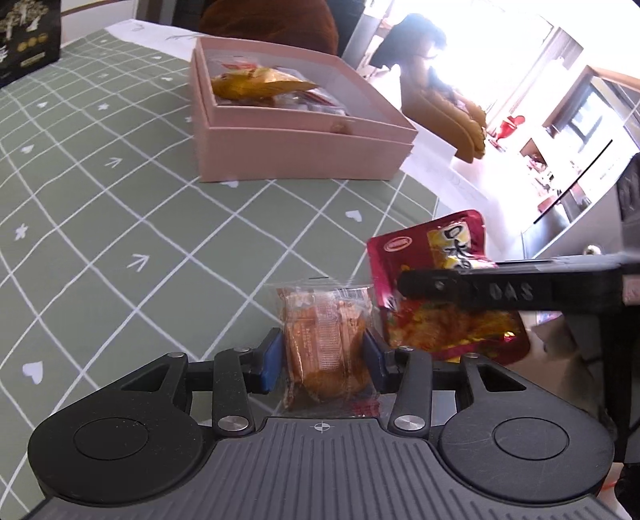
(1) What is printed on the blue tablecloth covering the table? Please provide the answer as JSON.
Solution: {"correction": "The tablecloth is green, not blue.", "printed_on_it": ["white crisscrossing lines", "hearts", "arrows"]}
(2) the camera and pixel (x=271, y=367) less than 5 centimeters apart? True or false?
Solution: false
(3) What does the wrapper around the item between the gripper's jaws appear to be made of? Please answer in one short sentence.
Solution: It appears to be made of clear plastic.
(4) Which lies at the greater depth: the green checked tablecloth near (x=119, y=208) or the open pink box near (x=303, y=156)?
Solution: the open pink box
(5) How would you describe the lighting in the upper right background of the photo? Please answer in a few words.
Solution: Very bright and overexposed.
